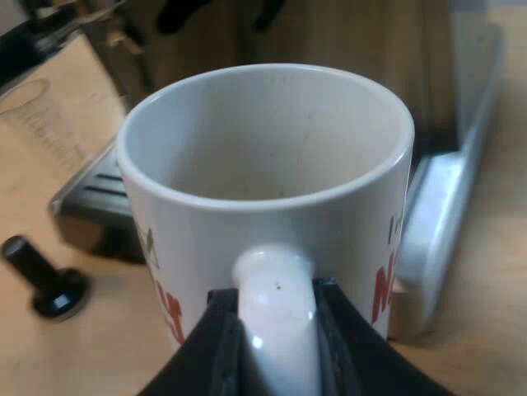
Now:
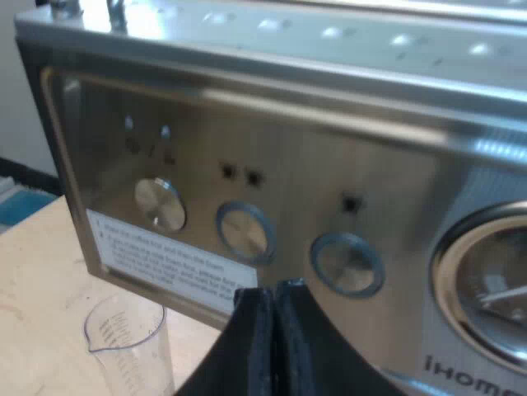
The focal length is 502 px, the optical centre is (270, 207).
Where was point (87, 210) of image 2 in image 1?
out of view
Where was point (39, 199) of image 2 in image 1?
hidden
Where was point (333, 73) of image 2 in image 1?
out of view
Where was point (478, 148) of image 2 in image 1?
out of view
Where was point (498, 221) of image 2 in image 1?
out of view
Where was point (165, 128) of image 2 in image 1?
out of view
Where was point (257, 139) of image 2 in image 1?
out of view
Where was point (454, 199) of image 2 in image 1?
out of view
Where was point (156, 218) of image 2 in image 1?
out of view
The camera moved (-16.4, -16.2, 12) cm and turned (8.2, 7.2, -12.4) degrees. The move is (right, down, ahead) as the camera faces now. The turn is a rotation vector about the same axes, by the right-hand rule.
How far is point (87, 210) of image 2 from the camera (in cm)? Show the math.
Match in image 1: out of view, so can't triangulate
Depth ≈ 17.9 cm
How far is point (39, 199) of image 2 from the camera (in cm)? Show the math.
Match in image 1: hidden, so can't triangulate
Depth ≈ 200.3 cm
